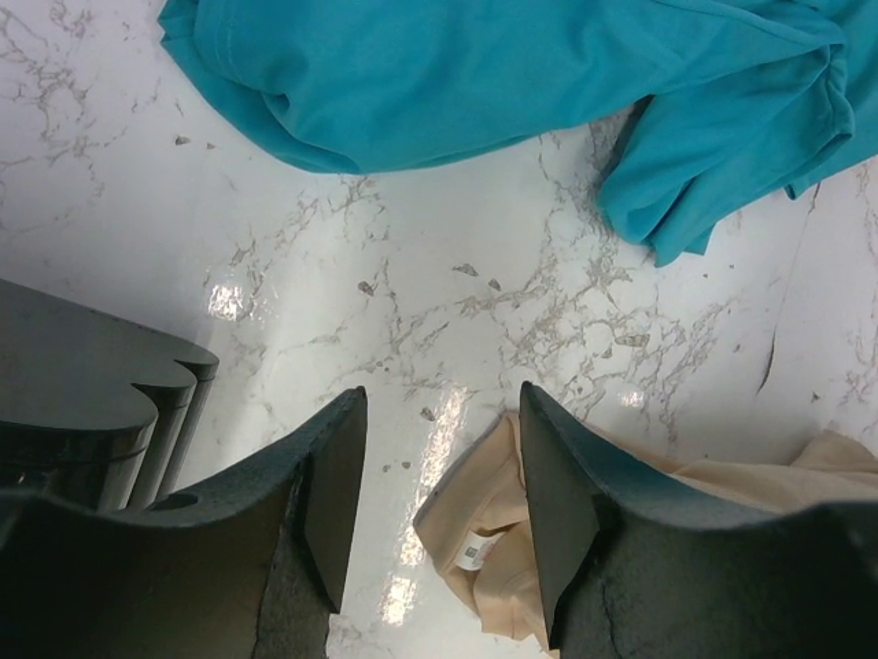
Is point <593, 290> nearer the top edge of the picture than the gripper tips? yes
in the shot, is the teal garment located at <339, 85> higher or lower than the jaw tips higher
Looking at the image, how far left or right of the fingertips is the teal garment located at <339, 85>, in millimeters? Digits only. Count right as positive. -50
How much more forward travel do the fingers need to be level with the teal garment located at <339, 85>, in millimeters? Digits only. 174
